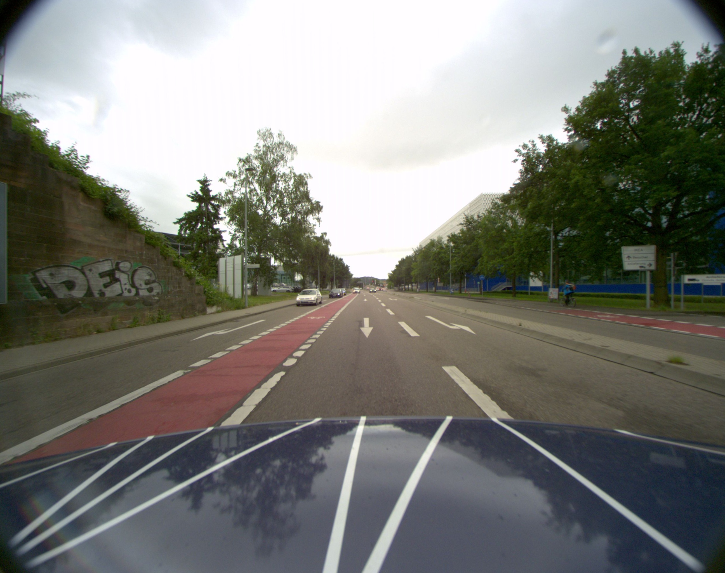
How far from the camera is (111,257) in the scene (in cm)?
876

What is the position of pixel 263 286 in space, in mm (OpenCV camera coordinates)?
(-14712, -440, 37465)

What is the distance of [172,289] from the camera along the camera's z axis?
11.5 meters

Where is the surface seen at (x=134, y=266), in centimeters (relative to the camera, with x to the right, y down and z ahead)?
(-870, -85, 964)

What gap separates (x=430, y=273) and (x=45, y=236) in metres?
72.1

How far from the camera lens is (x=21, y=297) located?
649 centimetres

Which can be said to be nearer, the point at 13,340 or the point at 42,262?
the point at 13,340

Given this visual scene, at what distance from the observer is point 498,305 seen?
23166 millimetres

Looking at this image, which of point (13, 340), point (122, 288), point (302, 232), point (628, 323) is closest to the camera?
point (13, 340)

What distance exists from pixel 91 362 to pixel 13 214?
4.22 meters

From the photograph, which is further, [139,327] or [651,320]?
[651,320]

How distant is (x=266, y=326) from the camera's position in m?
11.3

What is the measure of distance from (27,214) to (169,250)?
4468mm

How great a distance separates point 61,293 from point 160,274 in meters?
3.68

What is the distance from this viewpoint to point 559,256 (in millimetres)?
26568

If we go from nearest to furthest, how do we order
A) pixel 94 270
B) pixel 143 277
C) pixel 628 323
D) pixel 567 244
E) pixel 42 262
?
1. pixel 42 262
2. pixel 94 270
3. pixel 143 277
4. pixel 628 323
5. pixel 567 244

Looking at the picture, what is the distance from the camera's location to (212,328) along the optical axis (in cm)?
1089

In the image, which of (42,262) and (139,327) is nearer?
(42,262)

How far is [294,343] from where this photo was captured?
25.3 ft

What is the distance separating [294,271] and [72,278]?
1673 inches

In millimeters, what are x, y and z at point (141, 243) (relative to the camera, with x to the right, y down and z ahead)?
(-8693, -1783, 9966)

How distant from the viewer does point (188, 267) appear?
43.3 ft

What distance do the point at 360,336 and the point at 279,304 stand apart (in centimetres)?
1608
